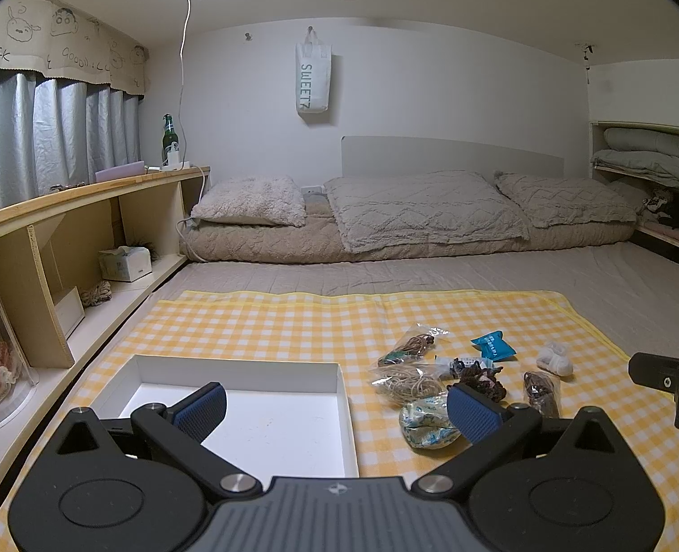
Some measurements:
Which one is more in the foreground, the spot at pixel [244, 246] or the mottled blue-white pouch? The nearer one is the mottled blue-white pouch.
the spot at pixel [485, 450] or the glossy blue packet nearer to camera The spot at pixel [485, 450].
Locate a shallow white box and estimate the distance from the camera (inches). [265, 375], 17.6 in
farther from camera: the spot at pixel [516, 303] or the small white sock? The spot at pixel [516, 303].
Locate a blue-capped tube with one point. I can't tell, because I don't see any blue-capped tube.
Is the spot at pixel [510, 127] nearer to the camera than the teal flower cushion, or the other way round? I can't spot any teal flower cushion.
